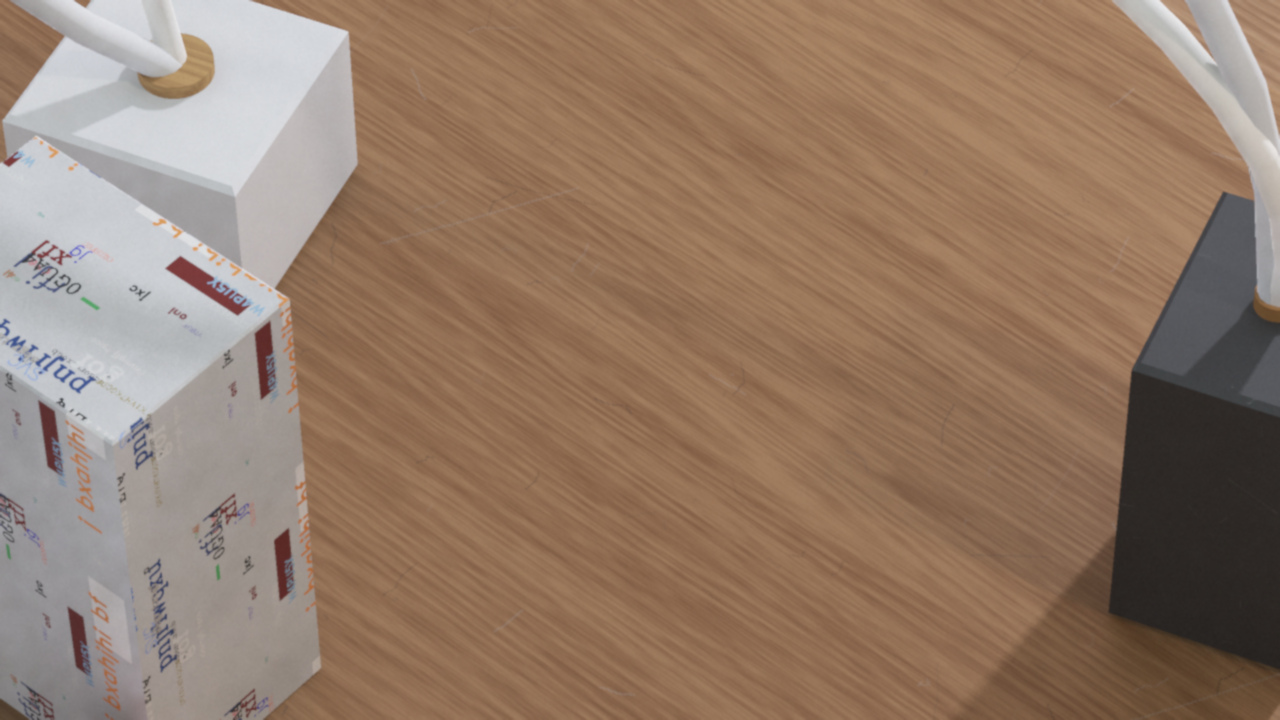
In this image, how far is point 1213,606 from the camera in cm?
152.6

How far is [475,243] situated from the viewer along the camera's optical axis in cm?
165.4

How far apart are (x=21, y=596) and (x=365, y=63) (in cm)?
29.6

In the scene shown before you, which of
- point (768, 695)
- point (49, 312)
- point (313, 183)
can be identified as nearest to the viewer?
point (49, 312)

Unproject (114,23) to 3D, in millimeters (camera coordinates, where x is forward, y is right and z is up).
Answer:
(1631, -165, 106)

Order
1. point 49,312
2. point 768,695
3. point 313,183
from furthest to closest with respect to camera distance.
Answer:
1. point 313,183
2. point 768,695
3. point 49,312

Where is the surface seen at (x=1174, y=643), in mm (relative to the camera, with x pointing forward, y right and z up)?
(1543, 159, -84)

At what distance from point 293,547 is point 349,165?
21.4 cm

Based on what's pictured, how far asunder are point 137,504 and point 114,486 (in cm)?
1.3

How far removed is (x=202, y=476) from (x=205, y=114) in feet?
0.679

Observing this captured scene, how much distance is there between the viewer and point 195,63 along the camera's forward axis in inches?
63.47

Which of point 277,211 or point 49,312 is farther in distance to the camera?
point 277,211

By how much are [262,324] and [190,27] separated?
240 millimetres

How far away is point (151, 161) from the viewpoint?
5.221 ft

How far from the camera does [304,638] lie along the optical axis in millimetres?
1521

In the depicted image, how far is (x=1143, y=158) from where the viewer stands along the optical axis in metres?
1.677

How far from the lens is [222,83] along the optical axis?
1613 millimetres

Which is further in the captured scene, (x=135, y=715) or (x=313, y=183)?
(x=313, y=183)

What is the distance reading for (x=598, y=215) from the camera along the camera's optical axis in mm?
1662

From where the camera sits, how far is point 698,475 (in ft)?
5.212

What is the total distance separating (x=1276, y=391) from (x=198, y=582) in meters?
0.308

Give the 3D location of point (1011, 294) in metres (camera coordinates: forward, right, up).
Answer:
(1.638, 0.117, 0.021)

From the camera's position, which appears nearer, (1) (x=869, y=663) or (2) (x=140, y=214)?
(2) (x=140, y=214)
